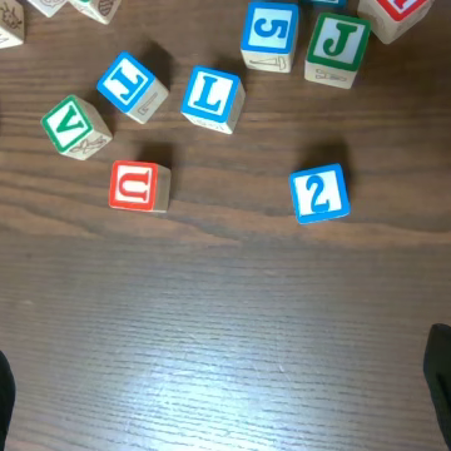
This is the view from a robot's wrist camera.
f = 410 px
Q1. Can you tell how far the blue-bordered cube seen at (317, 183) is from the camera? Use inches. Leave out the unit.
A1. 9.1

Q2. Is the block seen at (128, 85)'s width under 3.4 inches?
A2. yes

Q3. Please estimate how far the block seen at (128, 85) lies from the blue-bordered cube seen at (317, 183). Use inches. Leave out the unit.
A3. 5.2

